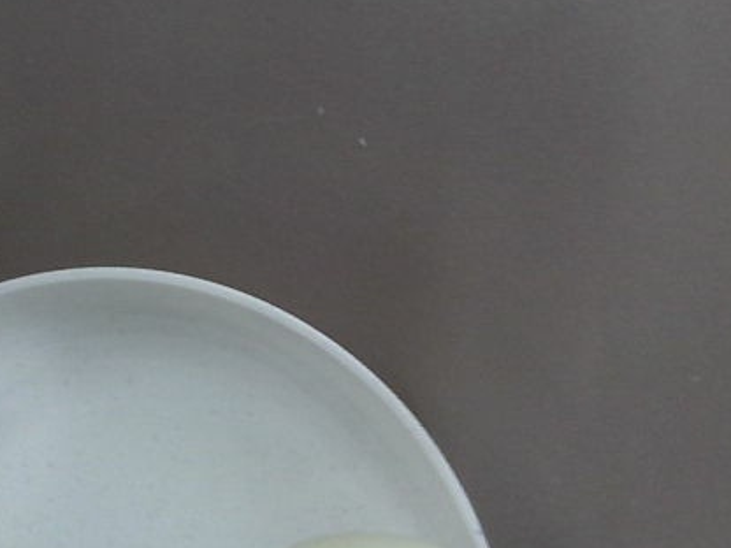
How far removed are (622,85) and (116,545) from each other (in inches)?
7.46

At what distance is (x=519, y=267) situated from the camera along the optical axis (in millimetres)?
228

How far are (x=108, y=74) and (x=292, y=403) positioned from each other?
107mm

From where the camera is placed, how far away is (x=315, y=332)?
0.678ft

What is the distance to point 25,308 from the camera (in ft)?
0.69

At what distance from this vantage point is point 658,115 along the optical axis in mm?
226

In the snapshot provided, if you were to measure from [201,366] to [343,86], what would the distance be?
8.8 centimetres

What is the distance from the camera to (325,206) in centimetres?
22.8

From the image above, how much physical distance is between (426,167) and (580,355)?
0.218ft

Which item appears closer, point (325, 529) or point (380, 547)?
point (380, 547)

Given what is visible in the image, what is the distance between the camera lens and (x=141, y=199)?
228 mm

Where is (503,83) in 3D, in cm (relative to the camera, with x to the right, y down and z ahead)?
(3.8, -5.3, 22.6)

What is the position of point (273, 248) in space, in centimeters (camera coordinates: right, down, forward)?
(-2.6, -0.7, 22.8)

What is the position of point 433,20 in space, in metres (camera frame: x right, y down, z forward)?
(0.019, -0.071, 0.225)

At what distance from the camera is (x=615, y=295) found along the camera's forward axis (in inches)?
8.97

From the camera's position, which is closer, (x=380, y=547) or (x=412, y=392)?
(x=380, y=547)

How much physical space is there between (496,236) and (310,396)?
2.65 inches

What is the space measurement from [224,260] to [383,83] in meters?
0.07

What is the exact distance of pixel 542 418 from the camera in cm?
22.9

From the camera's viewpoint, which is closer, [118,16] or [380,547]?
[380,547]

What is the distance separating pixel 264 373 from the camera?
8.71 inches
